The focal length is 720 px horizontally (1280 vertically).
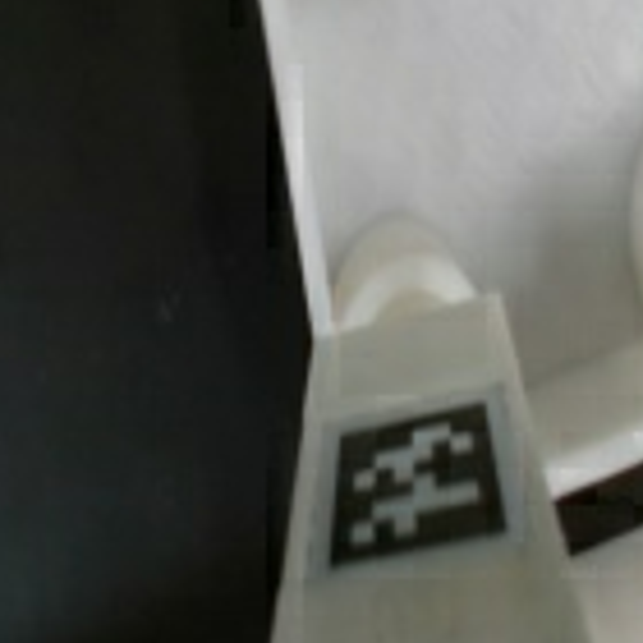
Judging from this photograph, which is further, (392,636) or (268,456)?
(268,456)

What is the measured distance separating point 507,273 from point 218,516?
72 mm

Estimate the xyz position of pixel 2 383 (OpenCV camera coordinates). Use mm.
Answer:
(-69, 8, 160)

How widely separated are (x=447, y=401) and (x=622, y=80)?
0.079 metres

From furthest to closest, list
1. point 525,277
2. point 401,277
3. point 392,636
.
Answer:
point 525,277 → point 401,277 → point 392,636

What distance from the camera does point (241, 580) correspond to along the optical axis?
168 mm

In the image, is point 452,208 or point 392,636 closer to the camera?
point 392,636

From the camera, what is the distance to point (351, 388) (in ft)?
0.354

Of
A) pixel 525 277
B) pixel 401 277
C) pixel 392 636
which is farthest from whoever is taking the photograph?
pixel 525 277

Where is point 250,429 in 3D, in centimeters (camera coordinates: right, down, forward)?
(-1.6, 1.4, 16.3)

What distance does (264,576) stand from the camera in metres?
0.168

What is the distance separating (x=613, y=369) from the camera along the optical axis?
0.515 feet

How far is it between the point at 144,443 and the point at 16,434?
0.027m

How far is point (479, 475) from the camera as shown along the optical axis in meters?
0.087

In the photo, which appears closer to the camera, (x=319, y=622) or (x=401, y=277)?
(x=319, y=622)

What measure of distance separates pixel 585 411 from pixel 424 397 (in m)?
0.063

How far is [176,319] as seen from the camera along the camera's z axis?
15.9cm

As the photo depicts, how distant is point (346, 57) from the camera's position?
0.151m

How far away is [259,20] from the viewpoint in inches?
5.93

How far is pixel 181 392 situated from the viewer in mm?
161

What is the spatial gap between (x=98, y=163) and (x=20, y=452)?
0.134 feet

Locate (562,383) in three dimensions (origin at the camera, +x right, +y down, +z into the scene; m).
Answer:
(0.054, 0.008, 0.160)

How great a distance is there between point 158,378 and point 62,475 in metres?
0.025
